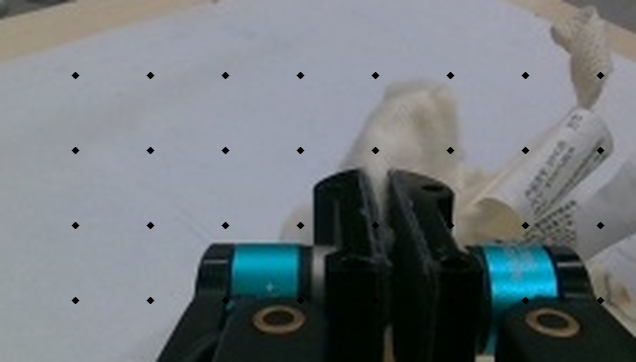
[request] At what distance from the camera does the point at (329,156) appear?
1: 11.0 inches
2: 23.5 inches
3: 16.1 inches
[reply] 1: 11.0 inches
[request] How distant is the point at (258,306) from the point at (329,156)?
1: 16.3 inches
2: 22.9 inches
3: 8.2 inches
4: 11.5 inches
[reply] 3: 8.2 inches
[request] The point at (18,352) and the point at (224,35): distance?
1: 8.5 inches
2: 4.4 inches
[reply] 1: 8.5 inches
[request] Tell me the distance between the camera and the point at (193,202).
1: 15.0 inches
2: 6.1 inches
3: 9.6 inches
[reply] 3: 9.6 inches
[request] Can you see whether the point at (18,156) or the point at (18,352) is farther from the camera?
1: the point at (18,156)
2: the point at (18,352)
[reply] 1: the point at (18,156)
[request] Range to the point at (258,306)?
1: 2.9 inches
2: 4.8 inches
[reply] 1: 2.9 inches
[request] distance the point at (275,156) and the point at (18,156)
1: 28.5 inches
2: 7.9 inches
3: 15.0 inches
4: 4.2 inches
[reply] 4: 4.2 inches
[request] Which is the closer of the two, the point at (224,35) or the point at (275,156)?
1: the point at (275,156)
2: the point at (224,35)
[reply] 1: the point at (275,156)
